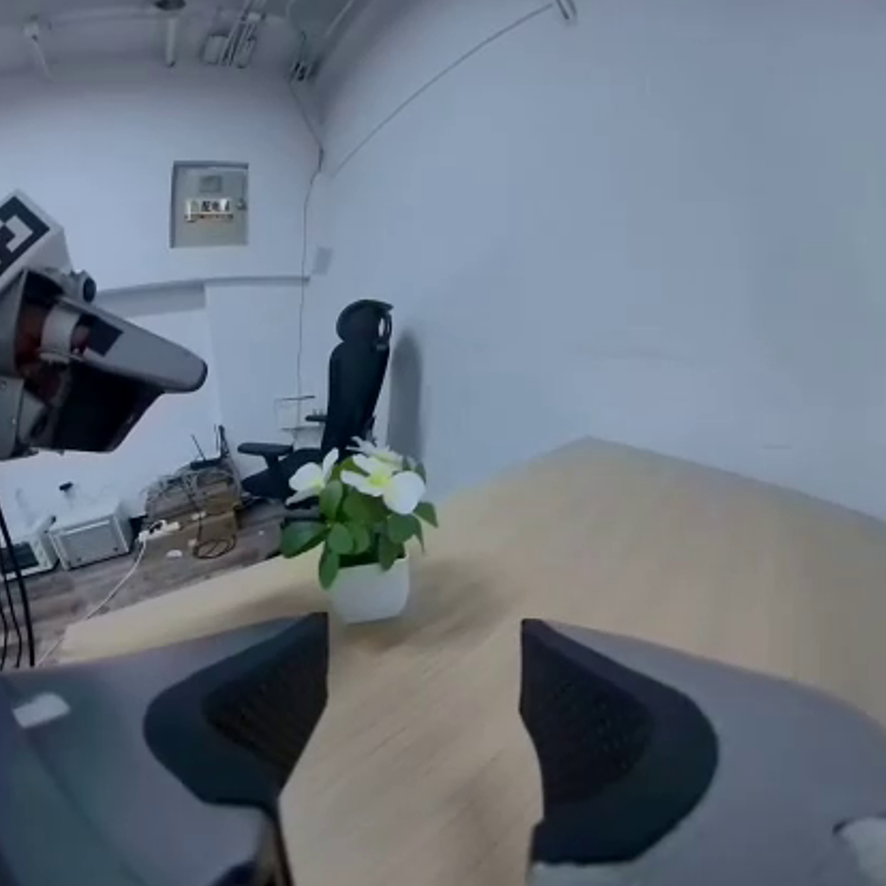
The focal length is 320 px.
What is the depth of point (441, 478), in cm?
134.9
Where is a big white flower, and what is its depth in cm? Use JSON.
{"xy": [382, 480], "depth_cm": 21.2}
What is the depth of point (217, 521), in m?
1.611
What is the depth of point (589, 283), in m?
0.693
